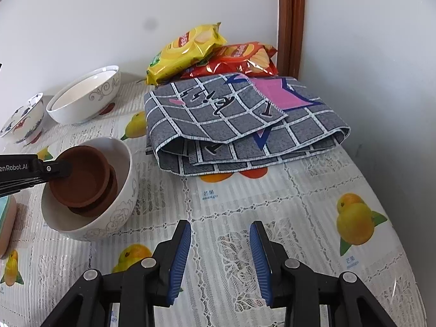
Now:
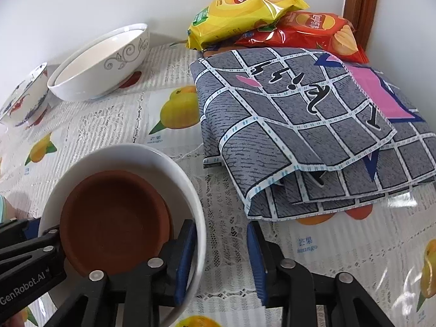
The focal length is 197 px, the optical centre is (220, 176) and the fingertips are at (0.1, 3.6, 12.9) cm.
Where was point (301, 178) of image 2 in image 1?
[200, 150]
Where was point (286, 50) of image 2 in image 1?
[207, 77]
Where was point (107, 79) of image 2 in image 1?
[90, 108]
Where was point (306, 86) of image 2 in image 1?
[216, 99]
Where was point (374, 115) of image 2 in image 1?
[268, 108]
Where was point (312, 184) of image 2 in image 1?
[207, 153]
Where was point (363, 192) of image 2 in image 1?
[251, 157]
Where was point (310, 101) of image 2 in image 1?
[217, 108]
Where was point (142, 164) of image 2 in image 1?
[103, 147]
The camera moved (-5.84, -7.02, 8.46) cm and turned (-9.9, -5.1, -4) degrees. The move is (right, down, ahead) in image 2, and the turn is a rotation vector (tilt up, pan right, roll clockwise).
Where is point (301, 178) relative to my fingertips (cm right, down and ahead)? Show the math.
In image 1: (200, 150)
Lens distortion: small
Without the rotation = (200, 150) rotated by (9.9, 5.1, 4) degrees = (220, 114)
Parallax in x = 220 - 301 = -81 px
Pixels from centre = 220 - 220 = 0 px
Depth = (focal length * move right - pixels from centre * move ahead) / parallax = (197 * (-5.84) - 0 * 8.46) / (-81) = (-1150.48 - 0) / (-81) = -1150.48 / (-81) = 14.2 cm
Right of the camera ~ 6.2 cm
Down from the camera ~ 0.1 cm
Offset = (right, down, depth) - fingertips = (6.2, 0.1, 14.2) - (0.1, 3.6, 12.9) = (6.1, -3.5, 1.3) cm
Is that point where the fingertips would close? no
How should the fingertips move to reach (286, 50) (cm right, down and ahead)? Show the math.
In image 1: (207, 77)
Lens distortion: too large to triangulate
Depth by eye ~ 18.0 cm
Right of the camera ~ 7.5 cm
Down from the camera ~ -14.2 cm
Offset = (right, down, depth) - fingertips = (7.5, -14.2, 18.0) - (0.1, 3.6, 12.9) = (7.4, -17.8, 5.1) cm
Is that point where the fingertips would close? no
